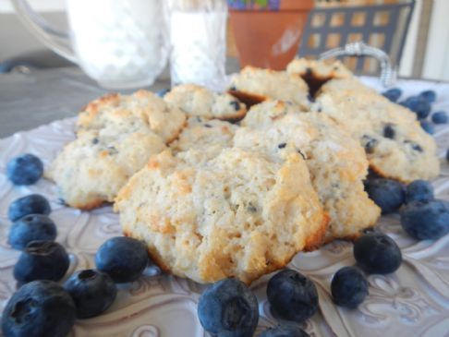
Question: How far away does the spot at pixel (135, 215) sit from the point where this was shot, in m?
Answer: About 0.172 m from the camera.

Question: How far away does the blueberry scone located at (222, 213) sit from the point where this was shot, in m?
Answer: About 0.162 m from the camera.

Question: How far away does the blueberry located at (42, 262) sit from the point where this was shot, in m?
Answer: About 0.157 m from the camera.

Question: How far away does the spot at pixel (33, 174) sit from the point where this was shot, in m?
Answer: About 0.204 m from the camera.

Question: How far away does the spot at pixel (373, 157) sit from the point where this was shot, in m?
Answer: About 0.207 m from the camera.

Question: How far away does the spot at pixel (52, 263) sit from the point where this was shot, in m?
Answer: About 0.159 m from the camera.

